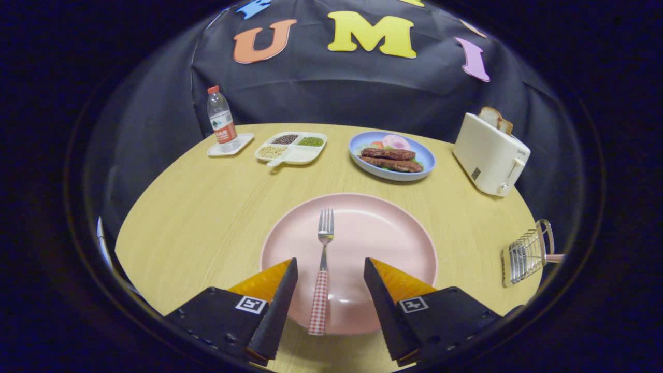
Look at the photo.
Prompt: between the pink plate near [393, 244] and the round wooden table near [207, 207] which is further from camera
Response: The round wooden table.

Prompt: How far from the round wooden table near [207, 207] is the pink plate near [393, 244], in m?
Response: 0.319 meters.

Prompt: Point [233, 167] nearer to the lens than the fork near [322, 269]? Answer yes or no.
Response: No.

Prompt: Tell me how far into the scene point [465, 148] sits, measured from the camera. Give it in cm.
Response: 33.7 centimeters.

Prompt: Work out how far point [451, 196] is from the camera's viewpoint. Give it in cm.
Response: 28.4 centimeters.

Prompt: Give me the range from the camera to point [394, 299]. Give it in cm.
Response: 7.3 centimeters.

